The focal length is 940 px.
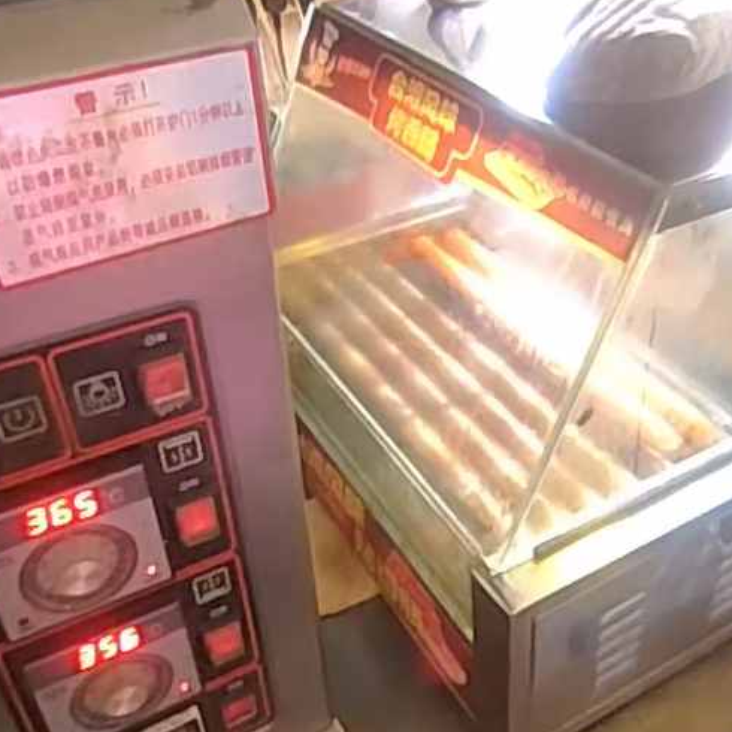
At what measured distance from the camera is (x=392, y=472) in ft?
2.590

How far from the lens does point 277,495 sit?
1.929 feet

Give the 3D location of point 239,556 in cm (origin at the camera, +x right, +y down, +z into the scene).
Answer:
(-7.7, 11.8, 60.1)

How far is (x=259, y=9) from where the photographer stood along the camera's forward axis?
4.060 feet

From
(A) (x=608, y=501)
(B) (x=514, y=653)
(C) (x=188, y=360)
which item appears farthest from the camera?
(A) (x=608, y=501)

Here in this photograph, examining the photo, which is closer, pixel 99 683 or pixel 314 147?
pixel 99 683

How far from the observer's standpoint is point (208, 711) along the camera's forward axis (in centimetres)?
65.9

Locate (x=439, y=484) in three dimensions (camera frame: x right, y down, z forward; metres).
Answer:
(0.061, 0.097, 0.773)

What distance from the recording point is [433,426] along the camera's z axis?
2.782 feet

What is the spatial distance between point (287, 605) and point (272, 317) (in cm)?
23.3

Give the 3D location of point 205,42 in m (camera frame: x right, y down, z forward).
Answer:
(-0.069, -0.141, 0.414)

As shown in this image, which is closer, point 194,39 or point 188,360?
point 194,39

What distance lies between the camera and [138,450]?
20.61 inches

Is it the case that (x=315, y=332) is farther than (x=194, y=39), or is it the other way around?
(x=315, y=332)

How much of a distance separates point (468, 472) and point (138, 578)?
0.307 meters

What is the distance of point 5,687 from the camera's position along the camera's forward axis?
0.572 meters

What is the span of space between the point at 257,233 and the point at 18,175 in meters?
0.116

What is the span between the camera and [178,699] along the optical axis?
2.071ft

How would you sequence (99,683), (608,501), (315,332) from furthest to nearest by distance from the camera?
(315,332), (608,501), (99,683)

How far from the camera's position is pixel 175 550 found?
0.566m

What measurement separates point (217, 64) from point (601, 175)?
11.14 inches

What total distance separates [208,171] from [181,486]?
192 millimetres

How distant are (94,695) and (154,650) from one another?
0.136 ft
